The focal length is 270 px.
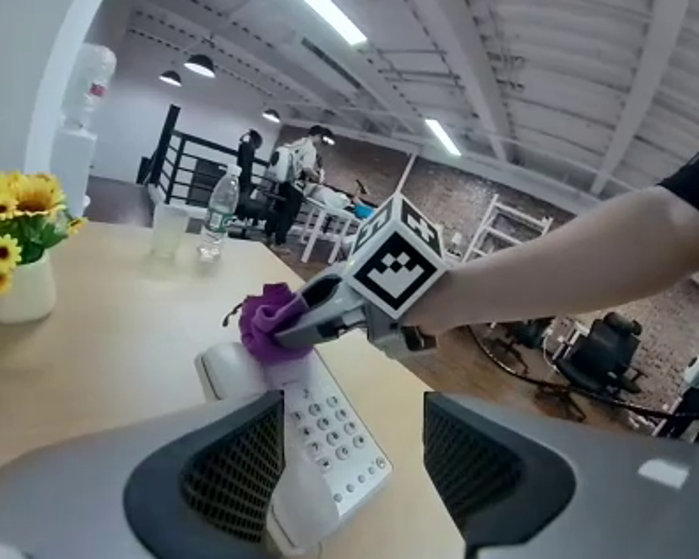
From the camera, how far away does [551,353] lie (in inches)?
146.88

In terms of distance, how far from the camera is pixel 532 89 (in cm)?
230.4

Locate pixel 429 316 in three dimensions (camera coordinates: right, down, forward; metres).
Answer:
(0.081, 0.038, 0.262)

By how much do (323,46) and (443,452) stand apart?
432.2cm

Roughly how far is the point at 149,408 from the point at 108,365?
0.259 ft

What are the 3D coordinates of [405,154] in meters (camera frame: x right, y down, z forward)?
(1.176, -2.646, 5.233)

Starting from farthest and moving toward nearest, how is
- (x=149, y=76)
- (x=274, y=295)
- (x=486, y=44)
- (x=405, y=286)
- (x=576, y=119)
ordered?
1. (x=149, y=76)
2. (x=576, y=119)
3. (x=486, y=44)
4. (x=274, y=295)
5. (x=405, y=286)

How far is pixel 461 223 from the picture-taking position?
4.770m

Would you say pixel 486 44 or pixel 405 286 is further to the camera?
pixel 486 44

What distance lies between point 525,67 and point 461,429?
11.543ft

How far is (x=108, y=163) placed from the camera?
3.791m

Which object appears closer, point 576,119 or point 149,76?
point 576,119

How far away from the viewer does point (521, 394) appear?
2502 mm

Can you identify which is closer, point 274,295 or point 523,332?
point 274,295

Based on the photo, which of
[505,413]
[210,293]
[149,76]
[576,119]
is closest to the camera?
[505,413]

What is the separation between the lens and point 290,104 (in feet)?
17.446

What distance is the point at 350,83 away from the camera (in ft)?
12.898

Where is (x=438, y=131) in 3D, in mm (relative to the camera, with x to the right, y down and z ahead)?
(1495, -2479, 3981)

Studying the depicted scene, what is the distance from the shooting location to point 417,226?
0.721 feet

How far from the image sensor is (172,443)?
49 mm

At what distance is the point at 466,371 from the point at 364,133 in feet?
16.770

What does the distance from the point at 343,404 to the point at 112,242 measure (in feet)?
1.895

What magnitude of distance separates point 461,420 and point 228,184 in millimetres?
660
